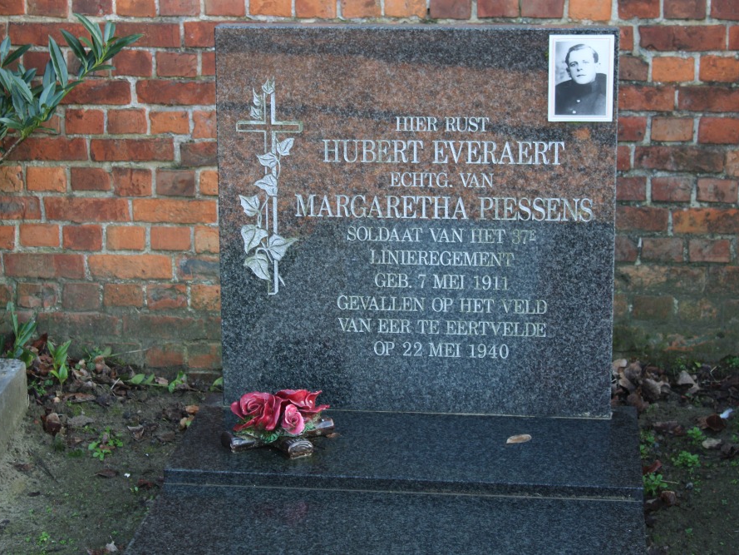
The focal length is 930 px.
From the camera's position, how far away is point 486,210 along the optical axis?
9.32ft

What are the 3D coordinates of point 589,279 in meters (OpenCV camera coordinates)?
(0.67, 0.01, 2.84)

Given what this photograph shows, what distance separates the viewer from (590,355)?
9.43 feet

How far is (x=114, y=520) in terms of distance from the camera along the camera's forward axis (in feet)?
9.23

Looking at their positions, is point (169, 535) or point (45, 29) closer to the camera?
point (169, 535)

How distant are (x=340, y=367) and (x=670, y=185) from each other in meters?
1.45

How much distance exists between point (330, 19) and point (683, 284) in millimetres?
1640

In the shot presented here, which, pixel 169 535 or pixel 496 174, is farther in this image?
pixel 496 174

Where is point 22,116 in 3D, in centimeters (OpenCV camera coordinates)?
(-119, -55, 320)

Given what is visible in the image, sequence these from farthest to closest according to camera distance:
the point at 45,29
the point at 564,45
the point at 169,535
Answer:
1. the point at 45,29
2. the point at 564,45
3. the point at 169,535

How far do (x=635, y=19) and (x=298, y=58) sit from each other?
4.34ft

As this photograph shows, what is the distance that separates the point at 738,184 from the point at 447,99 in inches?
51.1

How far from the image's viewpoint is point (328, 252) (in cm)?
289

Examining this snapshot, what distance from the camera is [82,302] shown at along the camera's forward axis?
3.62 m

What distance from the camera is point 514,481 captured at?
2434mm

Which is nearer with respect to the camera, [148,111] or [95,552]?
[95,552]

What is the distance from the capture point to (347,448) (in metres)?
2.66

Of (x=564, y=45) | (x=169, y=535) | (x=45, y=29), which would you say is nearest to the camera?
(x=169, y=535)

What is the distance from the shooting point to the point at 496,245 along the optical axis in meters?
2.85

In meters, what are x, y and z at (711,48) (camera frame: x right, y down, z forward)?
(1.23, -0.82, 3.36)

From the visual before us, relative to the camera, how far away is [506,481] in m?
2.43

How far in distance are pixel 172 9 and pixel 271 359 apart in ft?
4.58

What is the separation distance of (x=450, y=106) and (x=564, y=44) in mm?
379
